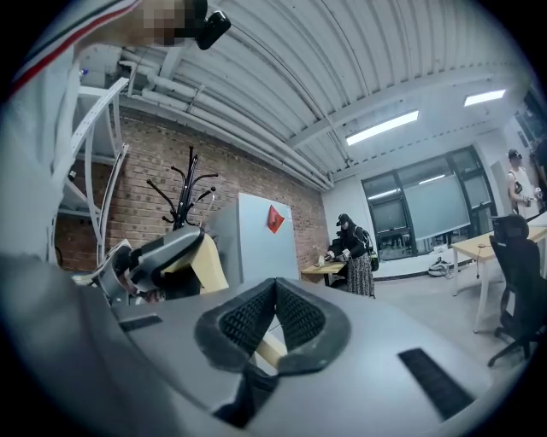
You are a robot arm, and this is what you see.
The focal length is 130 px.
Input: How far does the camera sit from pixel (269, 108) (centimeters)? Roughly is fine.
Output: 143 cm.
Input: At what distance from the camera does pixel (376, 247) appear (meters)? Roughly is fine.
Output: 2.67 m.
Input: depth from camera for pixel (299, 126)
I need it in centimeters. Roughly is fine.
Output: 176 cm.
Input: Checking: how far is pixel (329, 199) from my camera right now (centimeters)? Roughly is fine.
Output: 335 cm.
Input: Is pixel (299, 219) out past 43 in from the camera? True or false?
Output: True.
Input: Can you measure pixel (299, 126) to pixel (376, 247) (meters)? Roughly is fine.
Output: 3.18 m.
